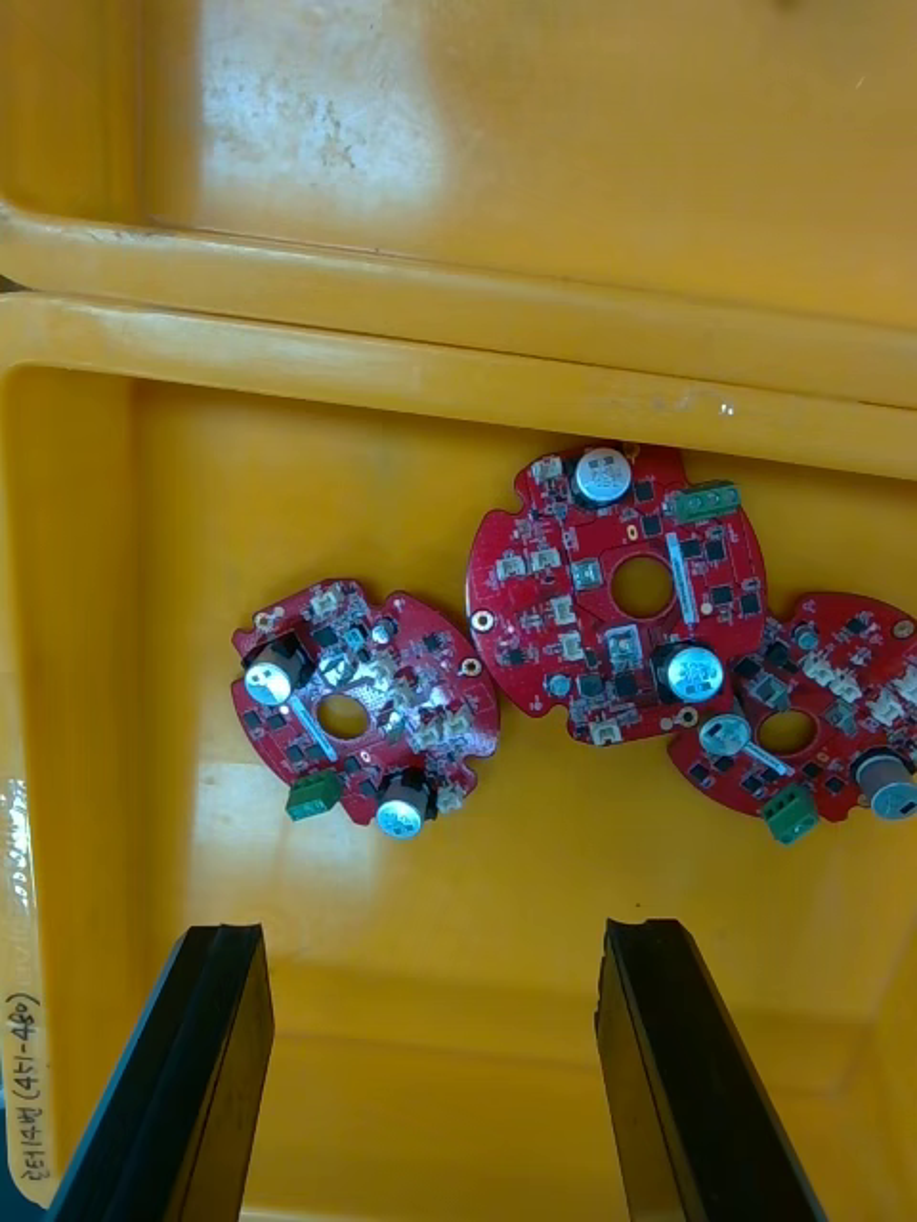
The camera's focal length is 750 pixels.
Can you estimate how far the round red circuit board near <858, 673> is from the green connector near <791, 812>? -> Just about 5.5 cm.
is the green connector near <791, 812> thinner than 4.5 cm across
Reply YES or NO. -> YES
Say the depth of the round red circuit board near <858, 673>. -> The round red circuit board near <858, 673> sits about 23.9 cm away.
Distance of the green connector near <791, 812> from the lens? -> 25.8 cm.
